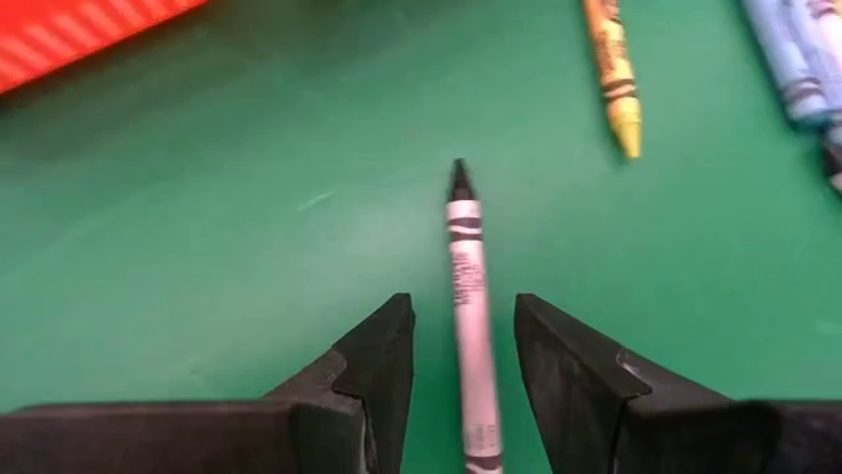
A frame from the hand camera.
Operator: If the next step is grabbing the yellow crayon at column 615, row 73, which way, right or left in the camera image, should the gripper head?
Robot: Right.
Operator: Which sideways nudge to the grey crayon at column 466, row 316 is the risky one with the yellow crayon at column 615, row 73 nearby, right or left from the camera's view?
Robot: Right.
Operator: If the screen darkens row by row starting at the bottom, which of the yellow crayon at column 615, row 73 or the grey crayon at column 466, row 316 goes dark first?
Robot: The grey crayon.
